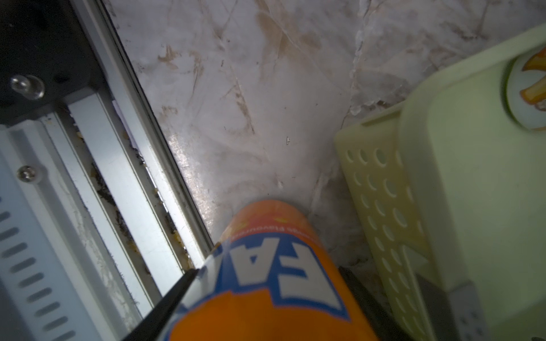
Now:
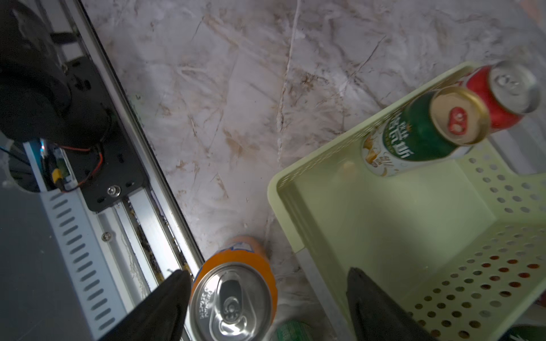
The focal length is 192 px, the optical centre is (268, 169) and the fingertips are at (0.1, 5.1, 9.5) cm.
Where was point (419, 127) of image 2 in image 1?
out of view
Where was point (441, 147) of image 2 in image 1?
out of view
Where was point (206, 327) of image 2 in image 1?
out of view
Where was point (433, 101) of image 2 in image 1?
out of view
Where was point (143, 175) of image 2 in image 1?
[92, 64]
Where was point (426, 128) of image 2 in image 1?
out of view
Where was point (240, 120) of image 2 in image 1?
out of view
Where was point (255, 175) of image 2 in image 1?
[306, 97]
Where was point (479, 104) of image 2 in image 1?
out of view
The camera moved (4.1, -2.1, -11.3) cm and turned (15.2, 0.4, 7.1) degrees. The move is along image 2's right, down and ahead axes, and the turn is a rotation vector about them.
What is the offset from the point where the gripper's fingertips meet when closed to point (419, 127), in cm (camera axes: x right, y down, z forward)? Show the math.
Same point in image 1: out of view, so can't triangulate
Estimated depth ≈ 17.7 cm
Right of the camera ≈ 14.0 cm
Down from the camera ≈ -3.6 cm
Offset = (right, down, depth) - fingertips = (14.0, -3.6, 17.7) - (0.1, 5.1, 9.5) = (13.9, -8.7, 8.2) cm
Between the fingers? no
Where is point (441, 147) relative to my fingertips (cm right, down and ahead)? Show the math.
Same point in image 1: out of view, so can't triangulate
Estimated depth ≈ 17.2 cm
Right of the camera = (x - centre x) × depth / focal length = (441 - 268) × 17.2 / 192 = 15.5 cm
Down from the camera = (y - centre y) × depth / focal length = (147 - 169) × 17.2 / 192 = -2.0 cm
Offset = (right, down, depth) - fingertips = (15.5, -2.0, 17.2) - (0.1, 5.1, 9.5) = (15.4, -7.1, 7.7) cm
Between the fingers? no
